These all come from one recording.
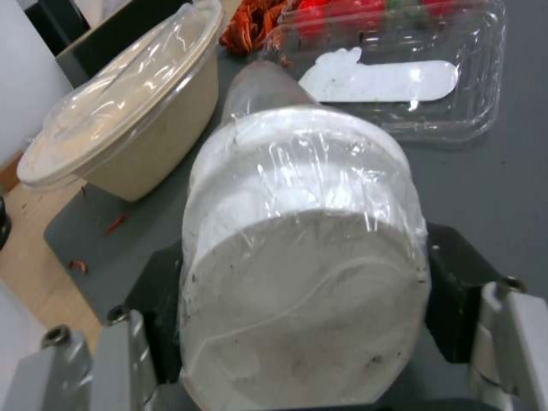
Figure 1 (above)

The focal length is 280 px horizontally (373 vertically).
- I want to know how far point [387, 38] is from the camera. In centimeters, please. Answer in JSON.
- {"answer_cm": 24.4}
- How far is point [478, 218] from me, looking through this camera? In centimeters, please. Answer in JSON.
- {"answer_cm": 14.5}
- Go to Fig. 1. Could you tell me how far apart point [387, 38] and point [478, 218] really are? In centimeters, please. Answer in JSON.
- {"answer_cm": 15.4}
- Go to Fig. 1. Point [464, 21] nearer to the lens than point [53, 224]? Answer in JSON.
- {"answer": true}
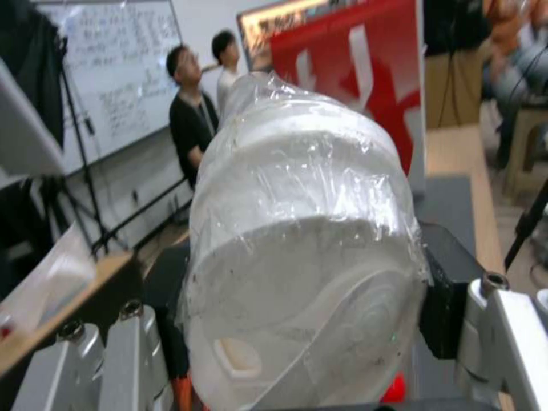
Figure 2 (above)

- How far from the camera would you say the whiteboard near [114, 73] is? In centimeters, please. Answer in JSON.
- {"answer_cm": 232.1}
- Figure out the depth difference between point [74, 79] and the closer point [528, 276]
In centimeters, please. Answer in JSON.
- {"answer_cm": 71.4}
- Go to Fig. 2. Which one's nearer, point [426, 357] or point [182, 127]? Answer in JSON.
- {"answer": "point [426, 357]"}
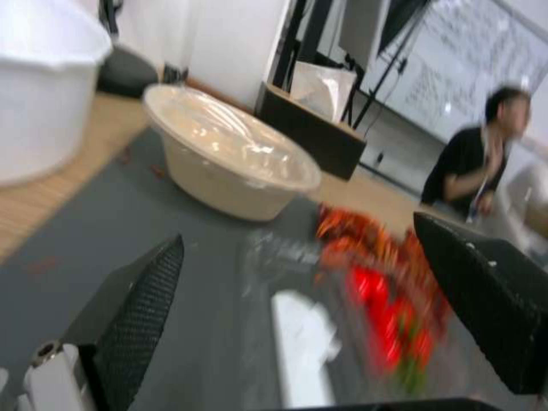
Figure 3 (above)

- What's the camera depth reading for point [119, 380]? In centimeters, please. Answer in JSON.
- {"answer_cm": 7.6}
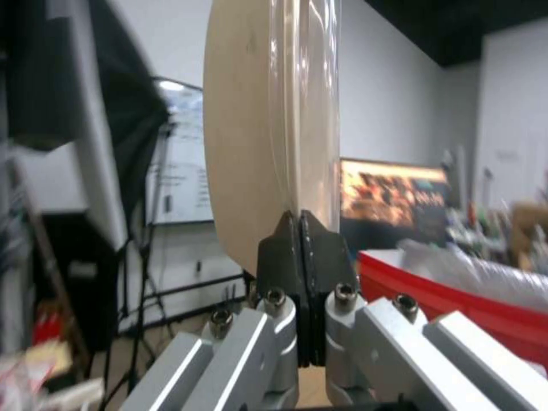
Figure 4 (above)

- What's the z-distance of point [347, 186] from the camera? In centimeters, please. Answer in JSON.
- {"answer_cm": 144.5}
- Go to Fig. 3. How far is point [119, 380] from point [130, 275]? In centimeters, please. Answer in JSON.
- {"answer_cm": 2.4}
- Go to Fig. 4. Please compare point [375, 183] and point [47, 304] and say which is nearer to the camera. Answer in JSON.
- {"answer": "point [375, 183]"}
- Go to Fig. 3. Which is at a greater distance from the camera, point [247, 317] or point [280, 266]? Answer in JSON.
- {"answer": "point [280, 266]"}
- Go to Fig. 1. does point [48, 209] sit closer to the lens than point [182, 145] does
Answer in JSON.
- {"answer": false}
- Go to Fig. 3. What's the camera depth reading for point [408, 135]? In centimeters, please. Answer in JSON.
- {"answer_cm": 280.8}
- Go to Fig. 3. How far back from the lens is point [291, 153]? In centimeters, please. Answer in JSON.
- {"answer_cm": 43.6}
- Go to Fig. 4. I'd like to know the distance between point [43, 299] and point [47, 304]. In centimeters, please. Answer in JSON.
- {"answer_cm": 3.8}
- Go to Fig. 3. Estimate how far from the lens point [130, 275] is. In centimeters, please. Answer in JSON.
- {"answer_cm": 8.9}
